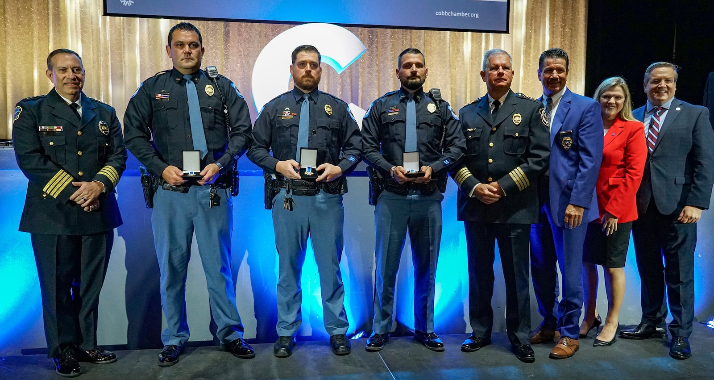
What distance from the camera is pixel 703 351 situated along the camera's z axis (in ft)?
10.4

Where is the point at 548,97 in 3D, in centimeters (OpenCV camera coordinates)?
(120, -58, 308)

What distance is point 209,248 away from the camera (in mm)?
2818

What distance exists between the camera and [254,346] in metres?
3.13

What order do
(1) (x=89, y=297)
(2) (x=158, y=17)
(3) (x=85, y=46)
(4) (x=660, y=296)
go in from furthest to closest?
(3) (x=85, y=46), (2) (x=158, y=17), (4) (x=660, y=296), (1) (x=89, y=297)

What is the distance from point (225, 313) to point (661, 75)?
10.3 feet

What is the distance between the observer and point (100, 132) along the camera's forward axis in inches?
109

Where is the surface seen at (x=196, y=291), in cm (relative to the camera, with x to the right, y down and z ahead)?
(-107, 68, 326)

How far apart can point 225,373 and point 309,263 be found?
90 centimetres

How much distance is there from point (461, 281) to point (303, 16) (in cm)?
285

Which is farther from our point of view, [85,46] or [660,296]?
[85,46]

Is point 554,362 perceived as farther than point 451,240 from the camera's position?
No

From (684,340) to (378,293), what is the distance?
1.97m

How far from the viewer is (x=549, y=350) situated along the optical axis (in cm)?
306

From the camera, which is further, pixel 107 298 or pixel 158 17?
pixel 158 17

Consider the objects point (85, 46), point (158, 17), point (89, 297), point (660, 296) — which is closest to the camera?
point (89, 297)

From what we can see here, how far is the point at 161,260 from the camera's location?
2.79 metres

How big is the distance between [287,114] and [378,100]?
0.61m

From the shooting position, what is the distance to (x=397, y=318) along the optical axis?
3467 mm

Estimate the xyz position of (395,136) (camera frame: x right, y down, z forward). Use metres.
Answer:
(0.24, -0.33, 3.01)

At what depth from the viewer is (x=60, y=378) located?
104 inches

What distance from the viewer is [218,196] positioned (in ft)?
9.15

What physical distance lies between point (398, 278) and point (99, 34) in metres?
4.32
